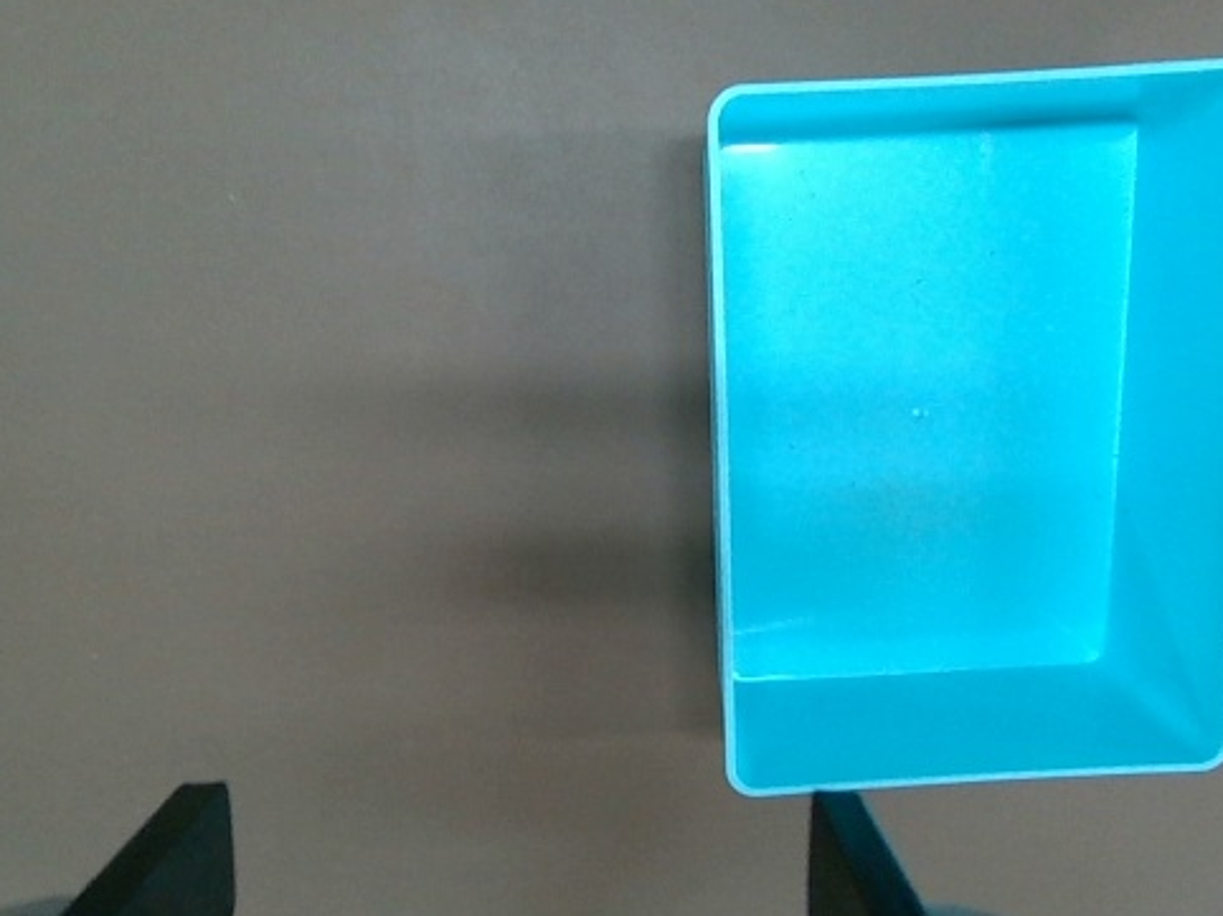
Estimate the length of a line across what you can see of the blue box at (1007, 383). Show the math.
True span ≈ 31.8 cm
Edges: (999, 73), (1019, 776)
Span in pixels = √((1019 - 999)² + (776 - 73)²) = 703 px
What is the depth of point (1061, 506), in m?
0.54
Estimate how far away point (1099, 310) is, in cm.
51.6
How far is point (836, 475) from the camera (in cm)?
53.3
